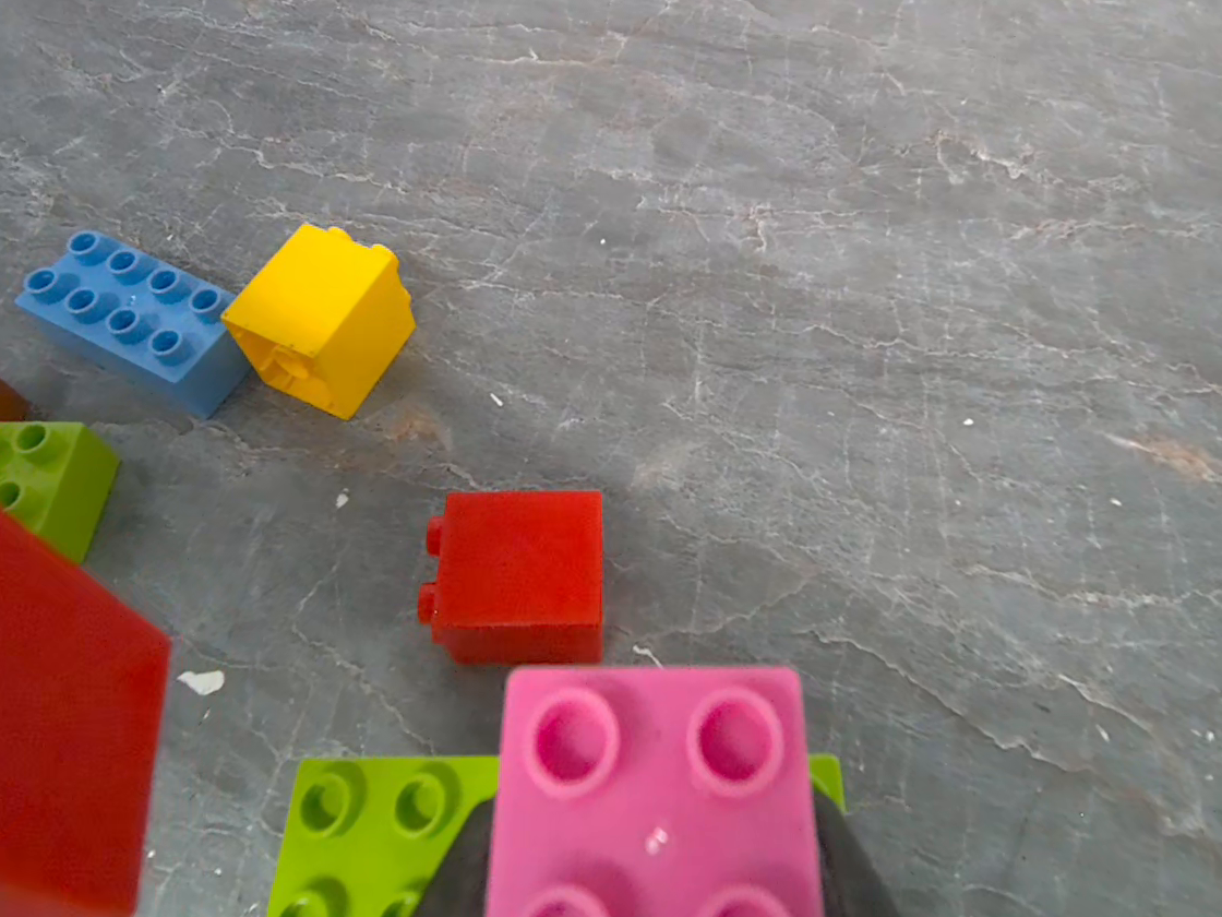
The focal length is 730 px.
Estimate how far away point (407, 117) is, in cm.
29.6
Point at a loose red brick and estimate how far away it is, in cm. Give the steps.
Location: (518, 578)
Edge pixels: (433, 578), (603, 578)
Size in the image = 603 - 433 = 170 px
Actual size ≈ 4.0 cm
Depth = focal length · actual size / size in the image = 730 · 4.0 / 170 = 17.2 cm
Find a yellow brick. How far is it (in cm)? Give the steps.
Location: (319, 320)
Edge pixels: (271, 387), (378, 246)
Size in the image = √((378 - 271)² + (387 - 246)²) = 177 px
Actual size ≈ 5.2 cm
Depth = focal length · actual size / size in the image = 730 · 5.2 / 177 = 21.4 cm
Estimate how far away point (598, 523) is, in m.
0.179
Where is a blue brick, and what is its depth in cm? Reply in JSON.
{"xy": [131, 320], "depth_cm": 21.7}
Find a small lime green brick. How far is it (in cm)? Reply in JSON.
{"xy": [44, 478], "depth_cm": 19.2}
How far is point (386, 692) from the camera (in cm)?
18.8
